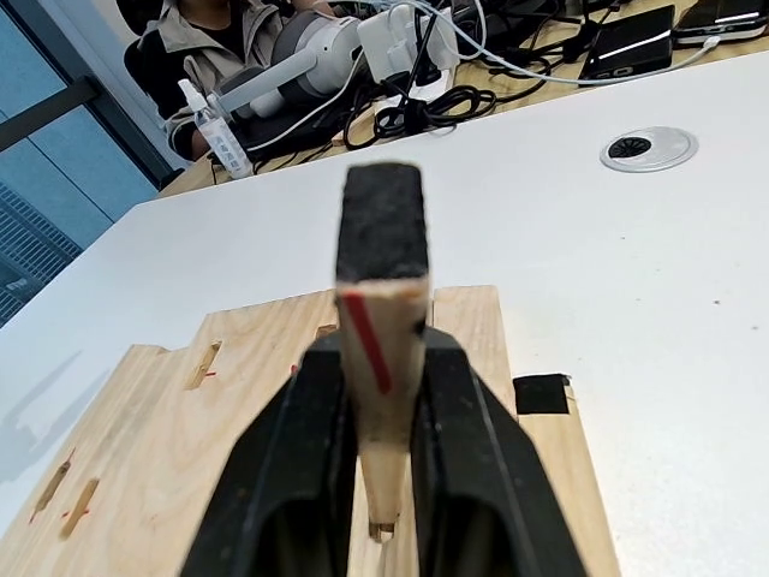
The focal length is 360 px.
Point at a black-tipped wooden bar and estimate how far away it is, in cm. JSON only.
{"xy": [382, 308], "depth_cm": 5.6}
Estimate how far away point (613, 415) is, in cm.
15.6
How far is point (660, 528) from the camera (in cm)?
12.6
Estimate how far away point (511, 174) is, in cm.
30.7
